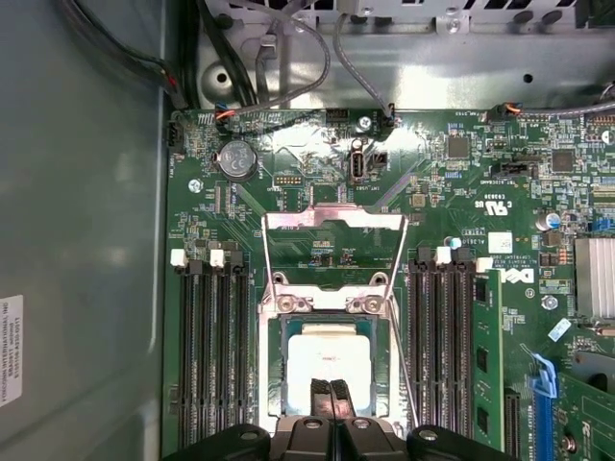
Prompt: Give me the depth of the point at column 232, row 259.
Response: 194 millimetres from the camera.

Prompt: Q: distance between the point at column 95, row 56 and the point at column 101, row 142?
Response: Straight line: 33 millimetres.

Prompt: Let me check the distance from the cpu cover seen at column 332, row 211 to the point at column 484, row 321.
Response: About 99 millimetres apart.

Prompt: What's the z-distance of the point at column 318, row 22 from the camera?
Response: Roughly 233 millimetres.

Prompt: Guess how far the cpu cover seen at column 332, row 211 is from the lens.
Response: Roughly 154 millimetres.

